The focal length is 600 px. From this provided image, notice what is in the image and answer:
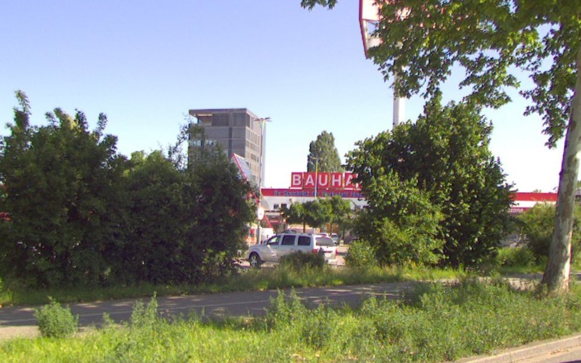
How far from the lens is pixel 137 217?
1391cm

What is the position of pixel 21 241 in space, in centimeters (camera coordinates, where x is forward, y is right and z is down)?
(1229, -574, 121)

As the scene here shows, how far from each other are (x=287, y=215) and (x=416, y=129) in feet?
110

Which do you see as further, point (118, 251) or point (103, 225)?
point (118, 251)

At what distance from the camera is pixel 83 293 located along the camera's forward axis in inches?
471

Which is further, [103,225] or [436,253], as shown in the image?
[436,253]

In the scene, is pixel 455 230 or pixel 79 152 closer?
pixel 79 152

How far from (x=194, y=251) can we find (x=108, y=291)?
2.69 metres

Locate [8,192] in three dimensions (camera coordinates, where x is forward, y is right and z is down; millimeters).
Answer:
(12531, -6113, 223)

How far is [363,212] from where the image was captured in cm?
2220

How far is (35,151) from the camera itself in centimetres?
1232

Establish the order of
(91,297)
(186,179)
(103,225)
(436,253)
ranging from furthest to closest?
1. (436,253)
2. (186,179)
3. (103,225)
4. (91,297)

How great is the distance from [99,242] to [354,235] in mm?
12824

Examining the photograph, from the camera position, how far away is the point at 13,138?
1189 cm

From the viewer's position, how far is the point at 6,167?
1220 centimetres

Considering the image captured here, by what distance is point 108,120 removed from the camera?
14414 mm

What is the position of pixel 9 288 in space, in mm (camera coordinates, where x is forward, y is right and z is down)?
(11838, -5802, 2123)

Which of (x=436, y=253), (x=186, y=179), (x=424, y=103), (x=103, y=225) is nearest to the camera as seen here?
(x=103, y=225)

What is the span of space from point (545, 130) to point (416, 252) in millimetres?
7035

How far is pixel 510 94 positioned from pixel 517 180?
728cm

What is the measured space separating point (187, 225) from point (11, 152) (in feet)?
14.5

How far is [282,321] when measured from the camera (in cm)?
782

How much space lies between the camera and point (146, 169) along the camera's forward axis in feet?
50.8
